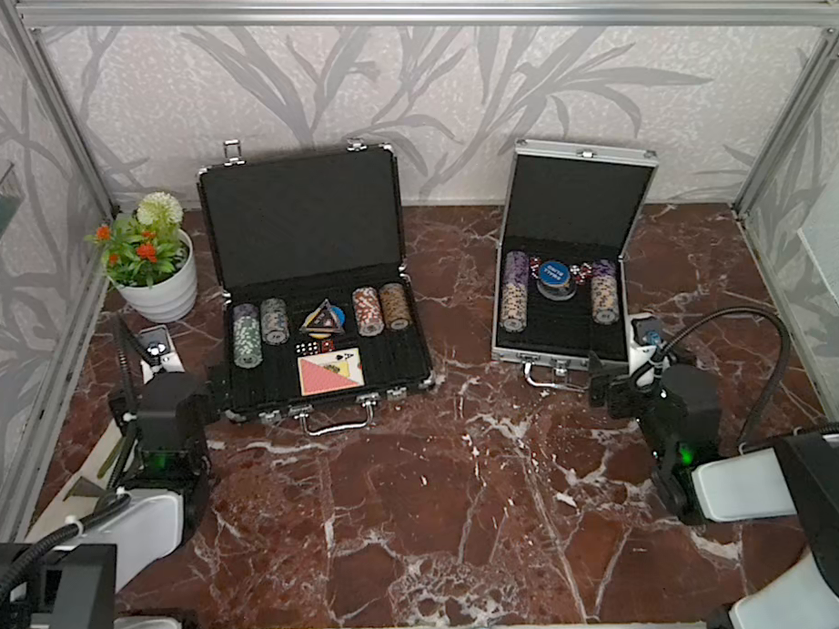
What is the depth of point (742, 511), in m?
0.634
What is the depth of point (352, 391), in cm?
95.6
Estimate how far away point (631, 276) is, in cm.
111.3
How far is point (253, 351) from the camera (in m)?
0.989
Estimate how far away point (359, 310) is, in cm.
103.4
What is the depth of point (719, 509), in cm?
66.6
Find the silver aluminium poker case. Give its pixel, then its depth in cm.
(569, 223), 106.6 cm
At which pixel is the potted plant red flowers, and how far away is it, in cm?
(147, 249), 96.3 cm
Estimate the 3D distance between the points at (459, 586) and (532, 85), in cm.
74.9
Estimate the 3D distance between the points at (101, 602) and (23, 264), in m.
0.721
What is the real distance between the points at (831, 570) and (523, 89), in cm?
80.0
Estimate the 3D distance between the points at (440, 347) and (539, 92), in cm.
44.7
